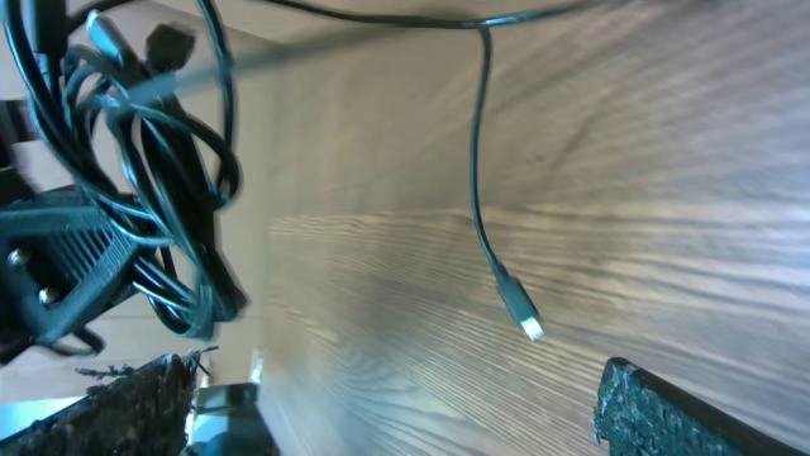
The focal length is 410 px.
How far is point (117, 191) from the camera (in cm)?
17.2
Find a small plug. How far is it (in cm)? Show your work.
Pixel: (515, 298)
Edge pixels: (497, 265), (538, 339)
Apparent span = √((538 − 497)² + (339 − 265)²) = 85 px
Actual span ≈ 5.7 cm
Distance from the camera = focal length × actual span ÷ apparent span = 410 × 5.7 ÷ 85 = 27.5 cm
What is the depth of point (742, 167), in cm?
17.6
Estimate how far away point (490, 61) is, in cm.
32.2
